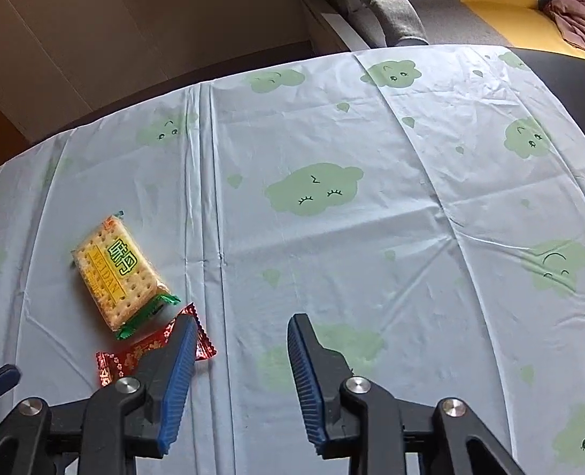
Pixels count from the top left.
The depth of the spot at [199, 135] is 0.285 meters.
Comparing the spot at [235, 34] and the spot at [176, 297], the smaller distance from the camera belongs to the spot at [176, 297].
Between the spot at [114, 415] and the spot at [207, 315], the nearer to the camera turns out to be the spot at [114, 415].
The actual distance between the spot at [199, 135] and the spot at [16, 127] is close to 1.537 meters.
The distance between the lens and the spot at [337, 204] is 0.230 meters.
